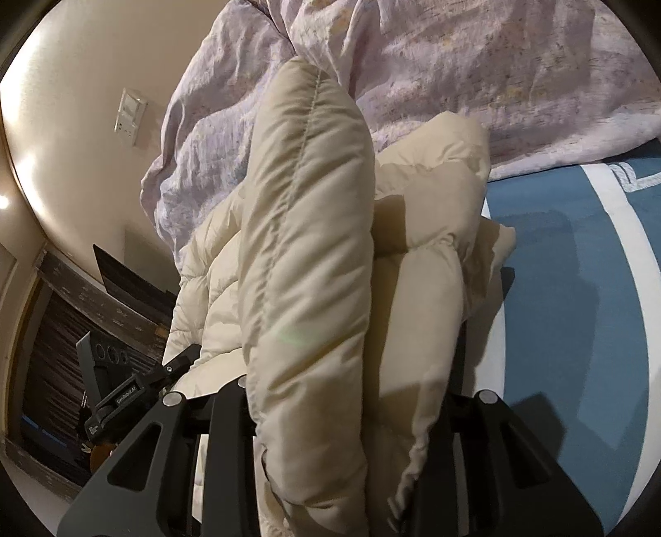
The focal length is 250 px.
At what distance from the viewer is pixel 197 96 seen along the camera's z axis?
0.26m

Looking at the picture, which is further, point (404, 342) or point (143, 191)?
point (143, 191)

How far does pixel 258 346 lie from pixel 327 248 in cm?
3.0

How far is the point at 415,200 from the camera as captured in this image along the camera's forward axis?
87 mm

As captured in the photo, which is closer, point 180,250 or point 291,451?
point 291,451

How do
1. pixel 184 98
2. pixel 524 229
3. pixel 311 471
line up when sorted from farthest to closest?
pixel 184 98, pixel 524 229, pixel 311 471

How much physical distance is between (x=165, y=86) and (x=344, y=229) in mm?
563

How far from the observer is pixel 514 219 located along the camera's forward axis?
0.16 m

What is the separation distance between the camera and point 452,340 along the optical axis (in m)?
0.07

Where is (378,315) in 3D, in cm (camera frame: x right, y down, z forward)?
(1.5, 1.4, 7.5)

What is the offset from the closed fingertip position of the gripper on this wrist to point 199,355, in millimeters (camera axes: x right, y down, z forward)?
(-122, 44, 75)

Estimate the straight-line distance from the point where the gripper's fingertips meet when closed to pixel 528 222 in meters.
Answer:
0.17

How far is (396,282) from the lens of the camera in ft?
0.25

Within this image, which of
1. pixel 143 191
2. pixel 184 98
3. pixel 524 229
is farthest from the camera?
pixel 143 191

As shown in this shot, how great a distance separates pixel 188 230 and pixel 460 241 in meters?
0.55

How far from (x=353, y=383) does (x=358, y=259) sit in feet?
0.11

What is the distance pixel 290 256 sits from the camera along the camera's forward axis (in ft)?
0.20

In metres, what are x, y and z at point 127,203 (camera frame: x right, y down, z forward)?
(-0.733, -0.237, 0.681)

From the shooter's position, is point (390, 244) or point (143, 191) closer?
point (390, 244)

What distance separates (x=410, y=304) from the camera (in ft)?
0.24

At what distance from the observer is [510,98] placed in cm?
12.8

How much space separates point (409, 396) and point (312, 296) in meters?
0.04

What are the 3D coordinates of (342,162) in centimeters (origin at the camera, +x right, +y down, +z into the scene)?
(0.4, -2.9, 6.6)

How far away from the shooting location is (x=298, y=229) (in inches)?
2.47

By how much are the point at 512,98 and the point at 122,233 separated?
4.264 ft

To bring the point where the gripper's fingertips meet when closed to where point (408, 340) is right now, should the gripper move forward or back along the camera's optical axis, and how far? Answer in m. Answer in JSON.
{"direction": "back", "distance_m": 0.062}

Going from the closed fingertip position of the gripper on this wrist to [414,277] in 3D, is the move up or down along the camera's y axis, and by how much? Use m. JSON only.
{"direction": "up", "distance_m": 0.034}
